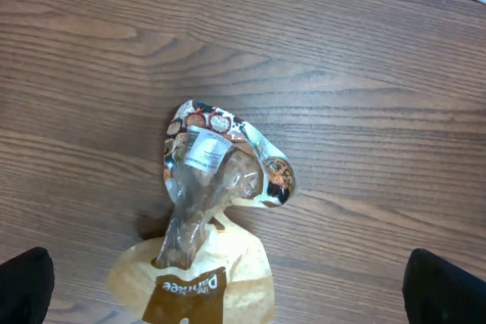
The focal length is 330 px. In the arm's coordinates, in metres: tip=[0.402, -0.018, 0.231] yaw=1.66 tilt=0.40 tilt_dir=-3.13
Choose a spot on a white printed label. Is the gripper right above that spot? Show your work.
White printed label: at (207, 148)
Spot straight below the gripper: (215, 177)
Error right in the picture ≈ -0.007 m
Error up in the picture ≈ 0.024 m
Picture right, in the arm's axes = (cos(yaw), sin(yaw)) = (cos(1.66), sin(1.66)) = (-0.089, 0.996)
Picture up, in the arm's axes = (-sin(yaw), cos(yaw)) = (-0.996, -0.089)
Move = error right * picture right + error up * picture up = -0.007 * (-0.089, 0.996) + 0.024 * (-0.996, -0.089) = (-0.023, -0.009) m
New position = tip + move = (0.402, -0.018) + (-0.023, -0.009) = (0.379, -0.027) m
Length of the move = sqrt((-0.023)^2 + (-0.009)^2) = 0.025 m
Lined up (within 0.02 m)? 0.025 >= 0.02, so no
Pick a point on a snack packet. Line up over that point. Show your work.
Snack packet: at (191, 278)
Spot straight below the gripper: (215, 177)
Error right in the picture ≈ -0.019 m
Error up in the picture ≈ -0.090 m
Picture right, in the arm's axes = (cos(yaw), sin(yaw)) = (cos(1.66), sin(1.66)) = (-0.089, 0.996)
Picture up, in the arm's axes = (-sin(yaw), cos(yaw)) = (-0.996, -0.089)
Move = error right * picture right + error up * picture up = -0.019 * (-0.089, 0.996) + (-0.090) * (-0.996, -0.089) = (0.091, -0.011) m
New position = tip + move = (0.402, -0.018) + (0.091, -0.011) = (0.493, -0.029) m
Length of the move = sqrt(0.091^2 + (-0.011)^2) = 0.092 m
Lined up already (within 0.02 m)? 0.092 >= 0.02, so no
